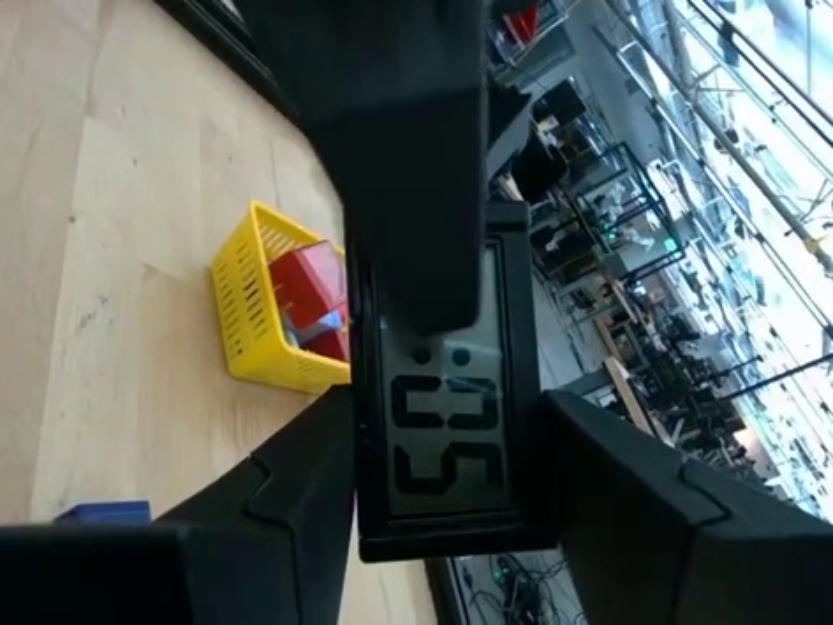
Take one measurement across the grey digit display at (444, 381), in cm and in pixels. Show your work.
Actual size ≈ 2.1 cm
Edge pixels: (384, 385), (502, 379)
Size in the image = √((502 - 384)² + (385 - 379)²) = 118 px
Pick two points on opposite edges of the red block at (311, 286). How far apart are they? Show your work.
Actual size ≈ 4.3 cm
Edge pixels: (290, 252), (327, 312)
Size in the image = √((327 - 290)² + (312 - 252)²) = 70 px
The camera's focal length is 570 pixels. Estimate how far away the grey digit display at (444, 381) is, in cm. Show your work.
Distance from the camera = focal length · actual size / size in the image = 570 · 2.1 / 118 = 10.1 cm
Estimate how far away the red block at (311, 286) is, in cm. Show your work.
Distance from the camera = focal length · actual size / size in the image = 570 · 4.3 / 70 = 35.0 cm
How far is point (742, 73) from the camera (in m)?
4.43
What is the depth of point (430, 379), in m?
0.10
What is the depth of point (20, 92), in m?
0.32
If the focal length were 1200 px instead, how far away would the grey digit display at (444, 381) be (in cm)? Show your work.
Distance from the camera = focal length · actual size / size in the image = 1200 · 2.1 / 118 = 21.4 cm
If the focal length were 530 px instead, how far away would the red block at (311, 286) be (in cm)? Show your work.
Distance from the camera = focal length · actual size / size in the image = 530 · 4.3 / 70 = 32.6 cm
